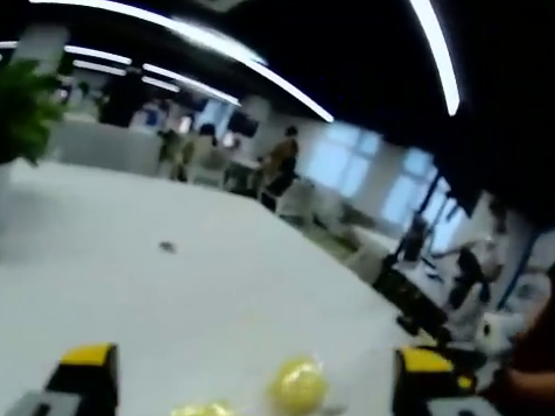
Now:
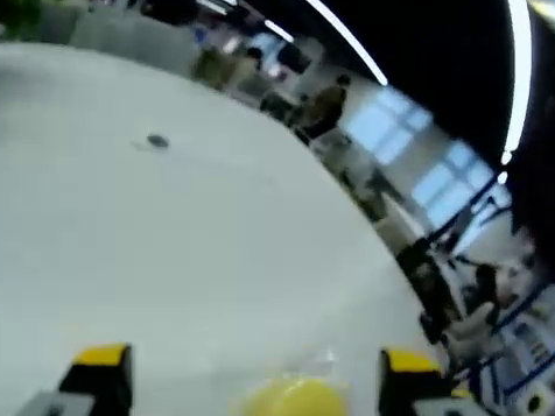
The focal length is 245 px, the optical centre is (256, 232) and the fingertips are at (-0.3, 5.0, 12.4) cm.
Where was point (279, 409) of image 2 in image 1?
[285, 380]
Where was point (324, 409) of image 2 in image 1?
[313, 377]
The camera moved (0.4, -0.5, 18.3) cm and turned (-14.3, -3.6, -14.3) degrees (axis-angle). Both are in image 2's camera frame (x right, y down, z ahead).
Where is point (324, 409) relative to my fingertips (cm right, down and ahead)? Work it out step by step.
In image 1: (313, 377)
Lens distortion: too large to triangulate
Depth by eye ≈ 14.9 cm
Right of the camera ≈ 5.3 cm
Down from the camera ≈ 13.8 cm
Offset = (right, down, depth) - fingertips = (5.3, 13.8, 14.9) - (-0.3, 5.0, 12.4) = (5.6, 8.8, 2.5) cm
Would the fingertips close on that exact spot? no
